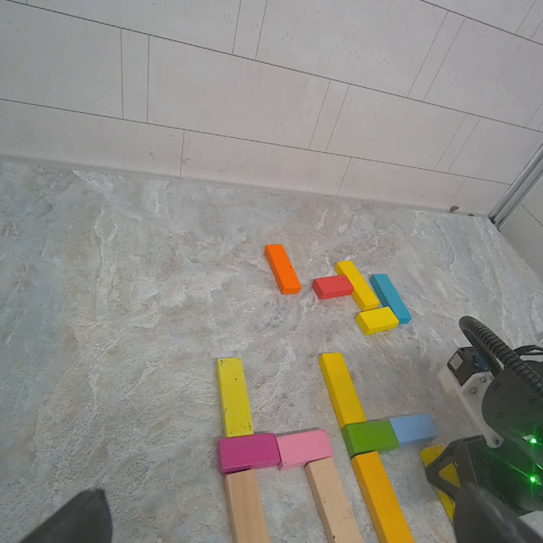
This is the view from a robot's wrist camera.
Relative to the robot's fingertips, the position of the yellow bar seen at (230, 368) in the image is higher.
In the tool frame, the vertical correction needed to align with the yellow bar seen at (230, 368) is 17.8 cm down.
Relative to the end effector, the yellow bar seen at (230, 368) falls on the left.
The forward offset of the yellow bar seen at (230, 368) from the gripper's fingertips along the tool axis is 28.0 cm.
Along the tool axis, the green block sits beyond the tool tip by 24.3 cm.
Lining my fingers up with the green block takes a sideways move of 9.9 cm right.
